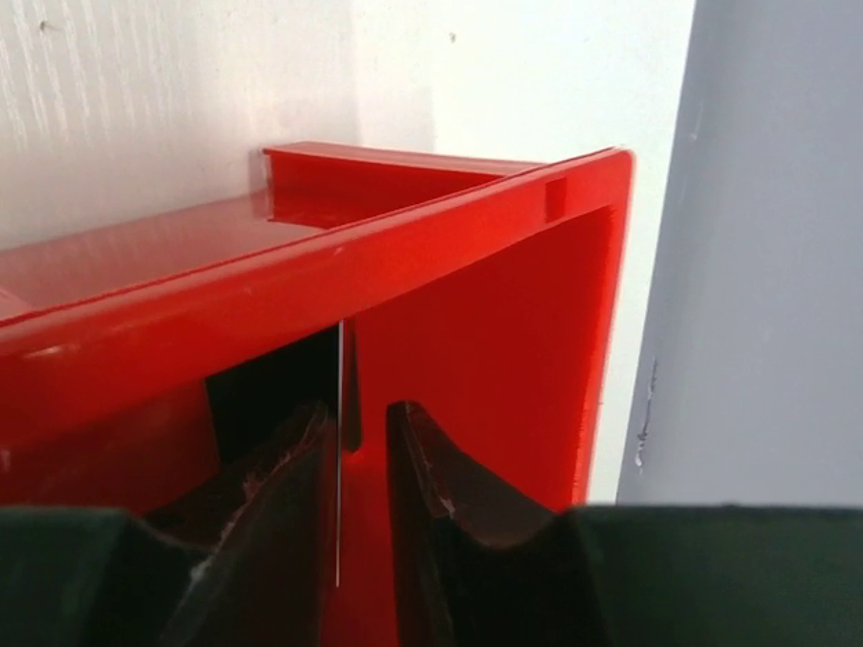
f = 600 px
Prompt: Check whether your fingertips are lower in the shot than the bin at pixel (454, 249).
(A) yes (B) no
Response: A

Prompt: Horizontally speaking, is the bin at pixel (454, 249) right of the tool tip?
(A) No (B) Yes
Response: B

